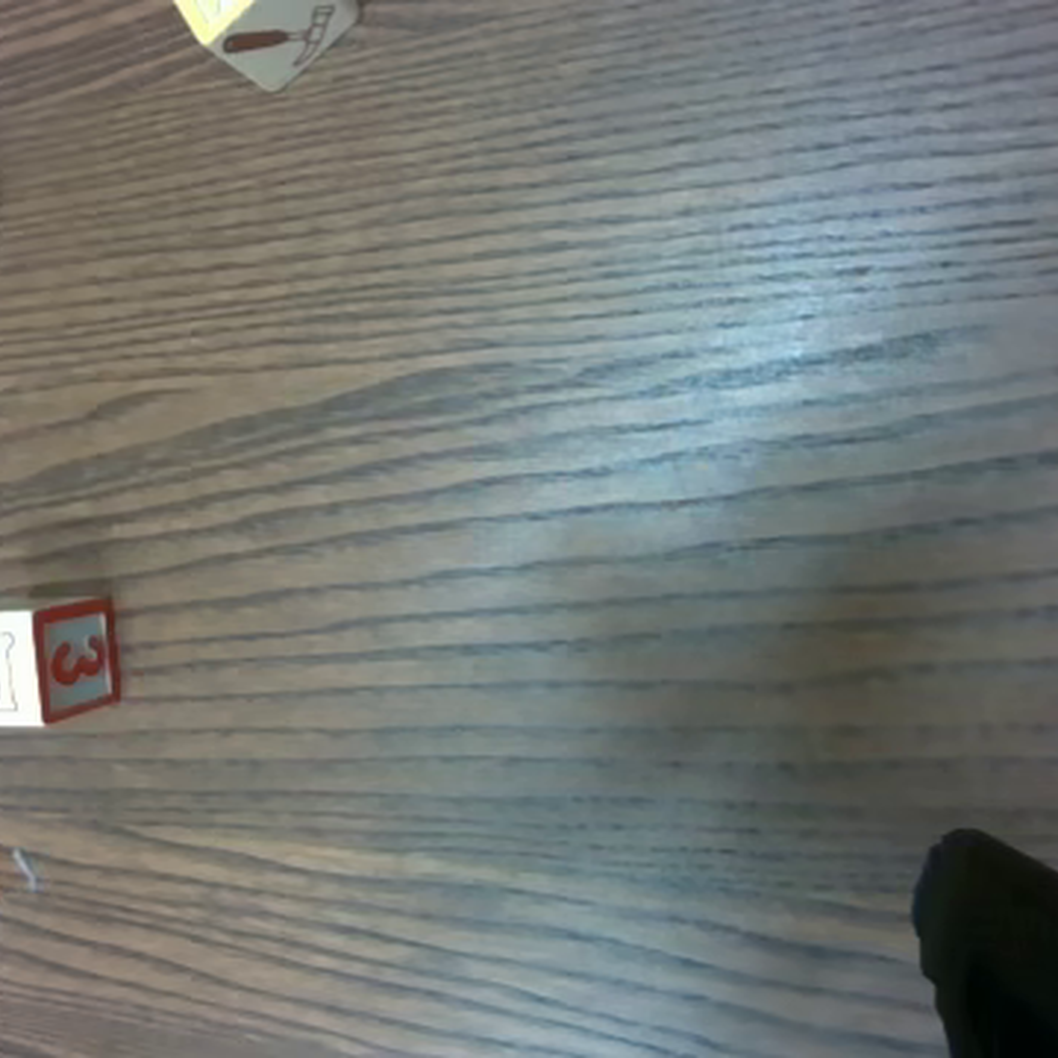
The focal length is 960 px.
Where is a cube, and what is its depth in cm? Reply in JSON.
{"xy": [33, 659], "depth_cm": 23.4}
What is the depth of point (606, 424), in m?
0.22
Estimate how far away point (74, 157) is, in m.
0.26
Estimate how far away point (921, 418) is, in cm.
19.5
